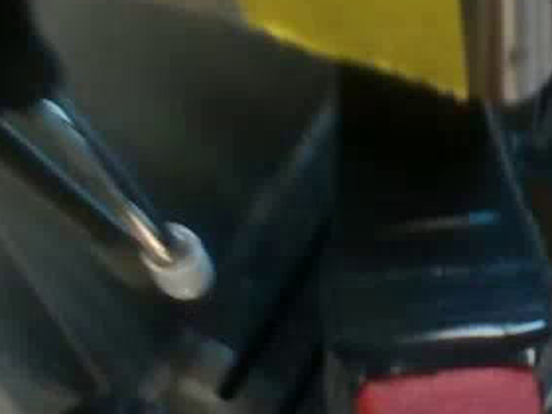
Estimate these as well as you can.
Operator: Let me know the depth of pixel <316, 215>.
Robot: 31.2 centimetres
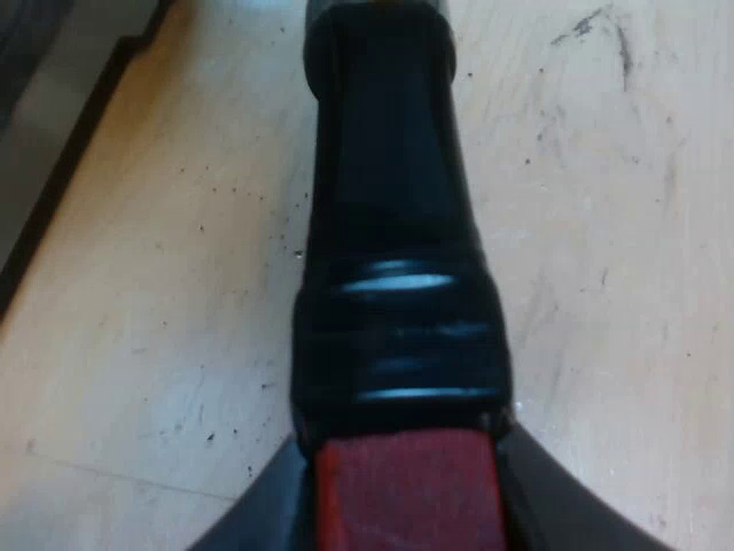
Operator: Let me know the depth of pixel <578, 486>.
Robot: 8.4 centimetres
